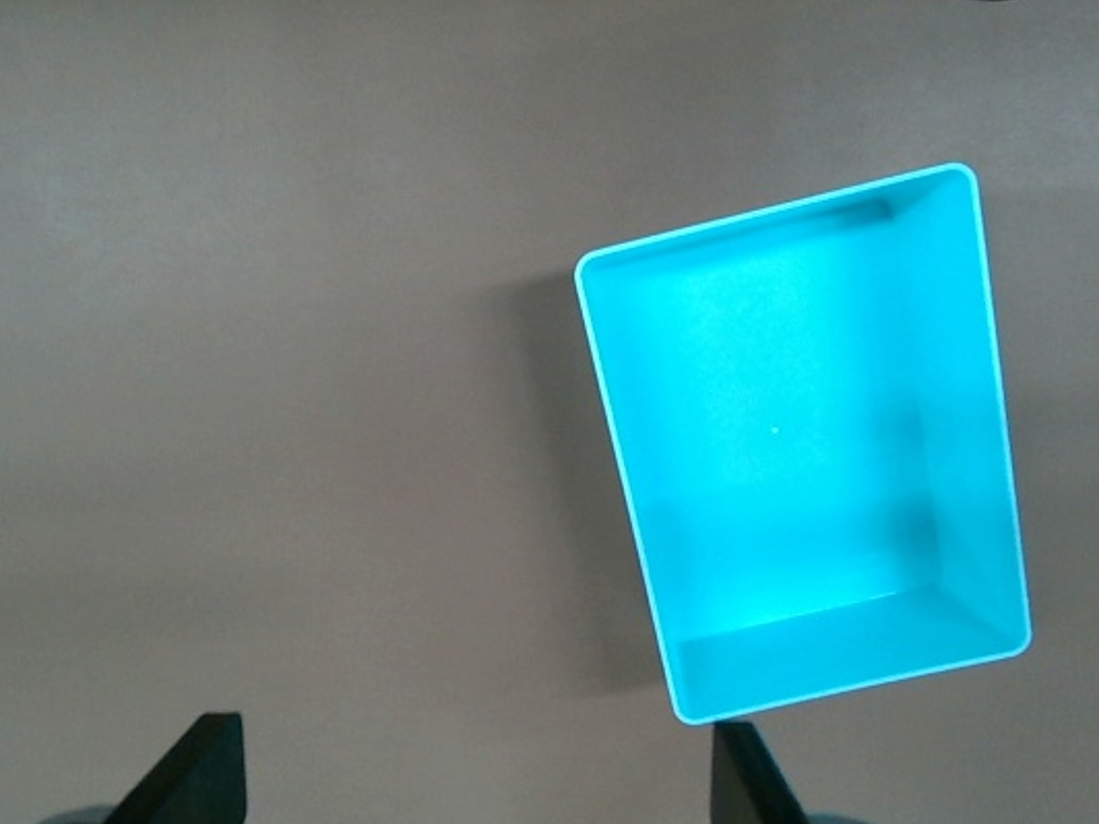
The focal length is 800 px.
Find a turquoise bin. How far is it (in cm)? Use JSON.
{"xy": [781, 442], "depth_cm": 59.4}
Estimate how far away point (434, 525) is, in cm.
61.4
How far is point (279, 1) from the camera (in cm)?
53.9
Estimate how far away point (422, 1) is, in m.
0.537
